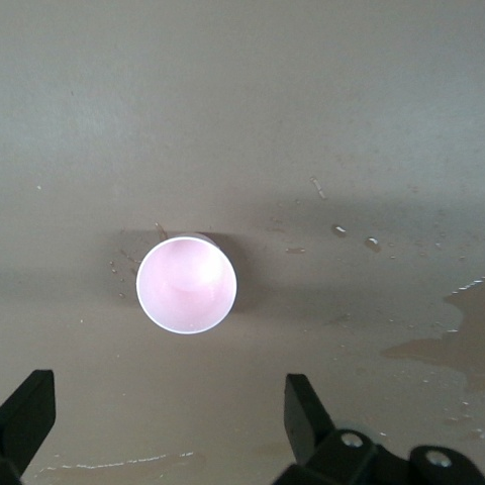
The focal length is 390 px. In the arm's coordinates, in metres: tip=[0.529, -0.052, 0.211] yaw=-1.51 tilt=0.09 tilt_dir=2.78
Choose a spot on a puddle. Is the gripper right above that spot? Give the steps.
Puddle: at (480, 349)
Where the gripper would land: (192, 272)
Gap right in the picture ≈ 0.286 m
Gap up in the picture ≈ -0.084 m
Picture right, in the arm's axes = (cos(yaw), sin(yaw)) = (cos(-1.51), sin(-1.51)) = (0.061, -0.998)
Picture up, in the arm's axes = (-sin(yaw), cos(yaw)) = (0.998, 0.061)
Move = gap right × picture right + gap up × picture up = 0.286 × (0.061, -0.998) + (-0.084) × (0.998, 0.061) = (-0.066, -0.291) m
Target = tip + move = (0.529, -0.052) + (-0.066, -0.291) = (0.463, -0.343) m
Distance to move = √((-0.066)² + (-0.291)²) = 0.298 m
Lined up (within 0.02 m)? 0.298 ≥ 0.02, so no
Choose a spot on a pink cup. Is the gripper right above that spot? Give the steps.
Pink cup: at (186, 282)
Where the gripper would land: (192, 272)
Gap right in the picture ≈ -0.007 m
Gap up in the picture ≈ -0.010 m
Picture right, in the arm's axes = (cos(yaw), sin(yaw)) = (cos(-1.51), sin(-1.51)) = (0.061, -0.998)
Picture up, in the arm's axes = (-sin(yaw), cos(yaw)) = (0.998, 0.061)
Move = gap right × picture right + gap up × picture up = -0.007 × (0.061, -0.998) + (-0.010) × (0.998, 0.061) = (-0.010, 0.006) m
Target = tip + move = (0.529, -0.052) + (-0.010, 0.006) = (0.519, -0.046) m
Distance to move = √((-0.010)² + 0.006²) = 0.012 m
Lined up (within 0.02 m)? 0.012 < 0.02, so yes
